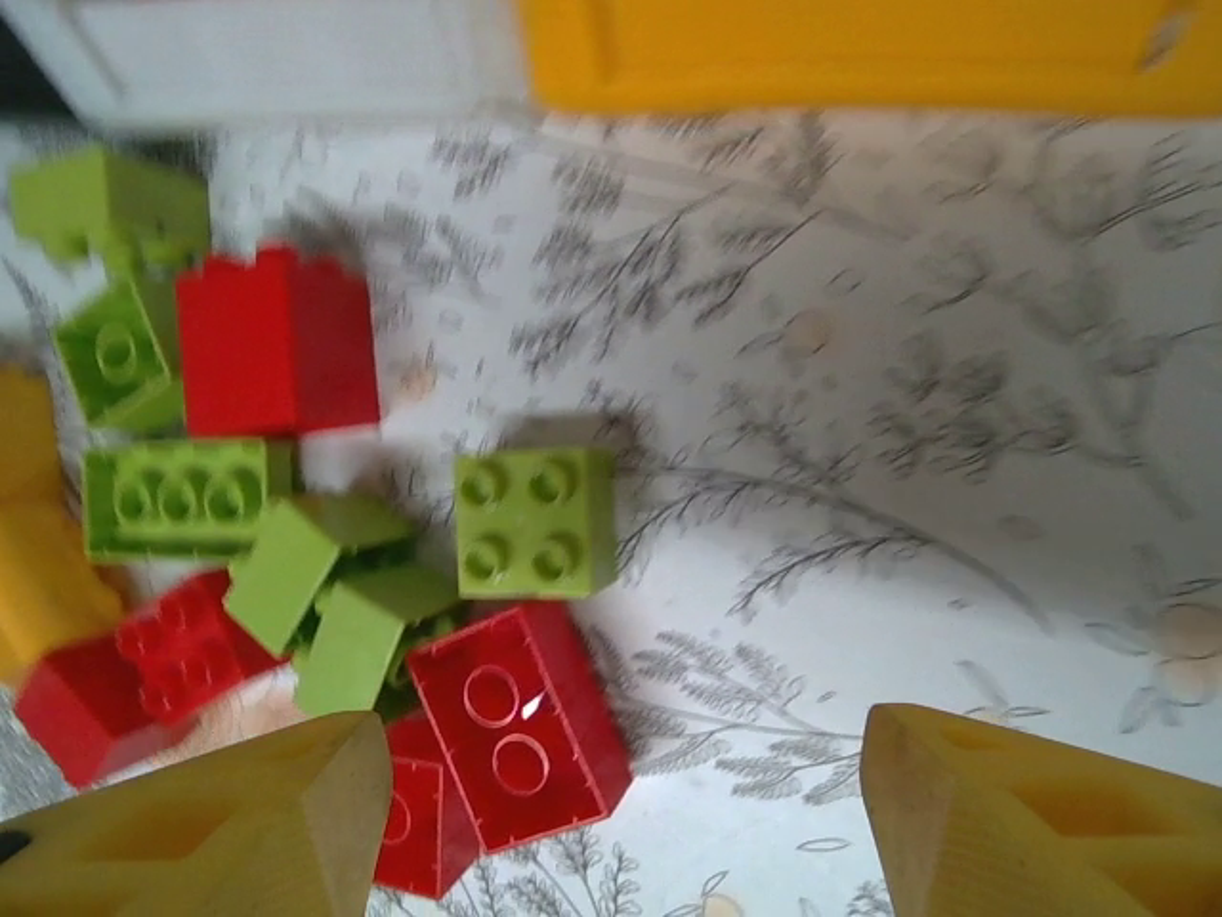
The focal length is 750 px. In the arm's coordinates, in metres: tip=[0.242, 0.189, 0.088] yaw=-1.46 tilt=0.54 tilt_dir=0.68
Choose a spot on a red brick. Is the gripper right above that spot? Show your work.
Red brick: at (516, 736)
Where the gripper would land: (729, 619)
Gap right in the image ≈ -0.043 m
Gap up in the image ≈ -0.023 m
Image right, in the arm's axes = (cos(yaw), sin(yaw)) = (cos(-1.46), sin(-1.46)) = (0.111, -0.994)
Image up, in the arm's axes = (-sin(yaw), cos(yaw)) = (0.994, 0.111)
Move = gap right × image right + gap up × image up = -0.043 × (0.111, -0.994) + (-0.023) × (0.994, 0.111) = (-0.028, 0.040) m
Target = tip + move = (0.242, 0.189) + (-0.028, 0.040) = (0.214, 0.229) m
Distance to move = √((-0.028)² + 0.040²) = 0.049 m
Lined up (within 0.02 m)? 0.049 ≥ 0.02, so no
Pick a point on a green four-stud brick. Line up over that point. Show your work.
Green four-stud brick: at (535, 520)
Where the gripper would land: (729, 619)
Gap right in the image ≈ -0.038 m
Gap up in the image ≈ 0.023 m
Image right, in the arm's axes = (cos(yaw), sin(yaw)) = (cos(-1.46), sin(-1.46)) = (0.111, -0.994)
Image up, in the arm's axes = (-sin(yaw), cos(yaw)) = (0.994, 0.111)
Move = gap right × image right + gap up × image up = -0.038 × (0.111, -0.994) + 0.023 × (0.994, 0.111) = (0.019, 0.040) m
Target = tip + move = (0.242, 0.189) + (0.019, 0.040) = (0.261, 0.229) m
Distance to move = √(0.019² + 0.040²) = 0.044 m
Lined up before moving (within 0.02 m)? 0.044 ≥ 0.02, so no
